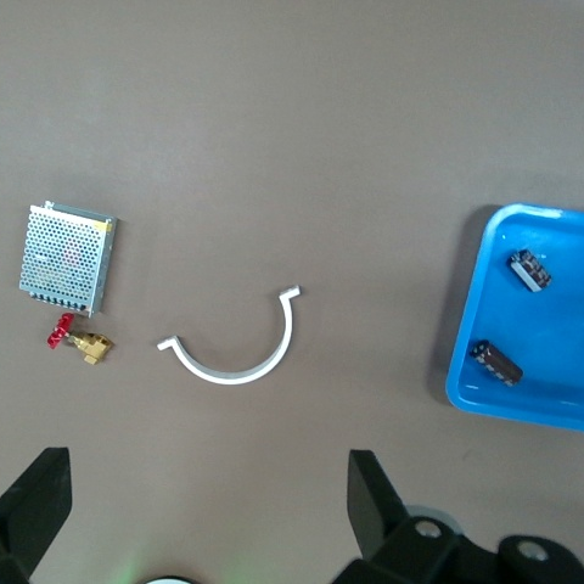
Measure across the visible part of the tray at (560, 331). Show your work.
True size ≈ 26.2 cm
Opposite edges: (533, 421), (565, 210)
Size in pixels = √((565 - 533)² + (421 - 210)²) = 213 px
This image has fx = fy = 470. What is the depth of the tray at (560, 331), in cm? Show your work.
Depth = focal length × true size / size in pixels = 470 × 26.2 / 213 = 57.8 cm
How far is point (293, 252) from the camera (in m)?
0.606
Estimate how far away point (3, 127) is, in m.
0.604
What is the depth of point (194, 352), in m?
0.640
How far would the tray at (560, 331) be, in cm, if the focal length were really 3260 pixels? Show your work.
Depth = focal length × true size / size in pixels = 3260 × 26.2 / 213 = 401.0 cm
